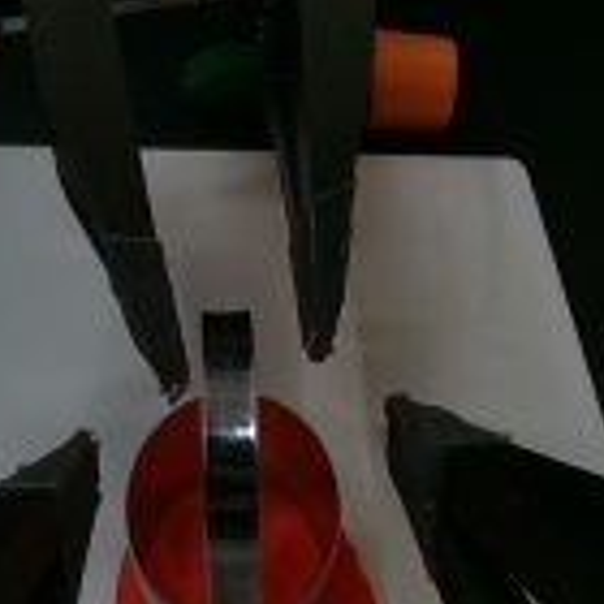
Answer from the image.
<question>Let me know the depth of the spot at pixel (437, 312). (Unit: centimetres) Return JSON.</question>
<answer>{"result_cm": 26.0}</answer>
<question>What depth does the camera see the spot at pixel (161, 351) at, in centimetres? Return JSON.</question>
<answer>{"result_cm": 16.7}</answer>
<question>Estimate how far the spot at pixel (437, 312) lies from the spot at pixel (545, 532) in the physical scene. (Unit: centimetres) Return JSON.</question>
<answer>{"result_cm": 16.9}</answer>
<question>Pick the nearer of the spot at pixel (545, 532) and the spot at pixel (351, 282). Return JSON.</question>
<answer>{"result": "spot at pixel (545, 532)"}</answer>
<question>Has the spot at pixel (416, 53) got more than 60 cm of space between it and the camera? Return JSON.</question>
<answer>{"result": false}</answer>
<question>Compare the depth of the spot at pixel (28, 161) and the spot at pixel (567, 377). Which is farther? Return JSON.</question>
<answer>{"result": "spot at pixel (28, 161)"}</answer>
<question>Any idea how far the spot at pixel (416, 53) is from the spot at pixel (161, 351), in centimetres? Return JSON.</question>
<answer>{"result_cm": 17.7}</answer>
